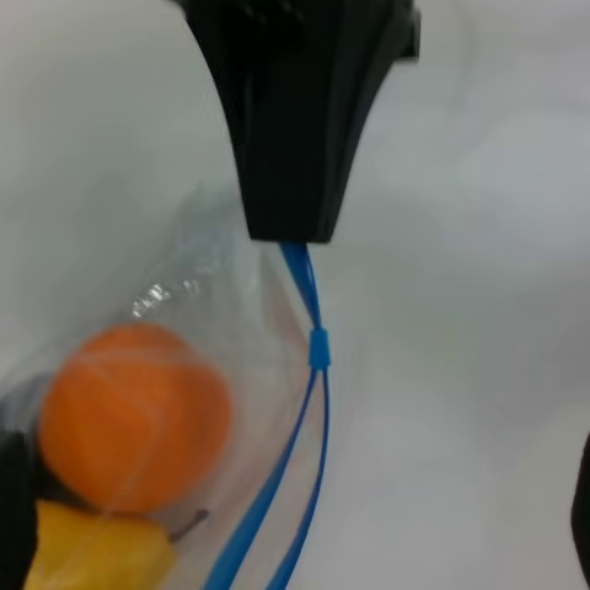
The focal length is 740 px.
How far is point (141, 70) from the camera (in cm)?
48.3
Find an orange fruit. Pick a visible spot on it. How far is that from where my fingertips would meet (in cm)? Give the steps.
Where the fingertips would meet: at (307, 481), depth ≈ 12.4 cm
Orange fruit: at (134, 419), depth ≈ 30.5 cm
Ahead = object depth − fingertip depth = 30.5 − 12.4 = 18.1 cm
Right of the fingertips ≈ -6.6 cm
Down from the fingertips ≈ 1.9 cm
Total distance = √(ahead² + right² + down²) = √(18.1² + (-6.6)² + 1.9²) = 19.4 cm
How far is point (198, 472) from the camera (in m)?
0.328
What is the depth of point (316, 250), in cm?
38.2
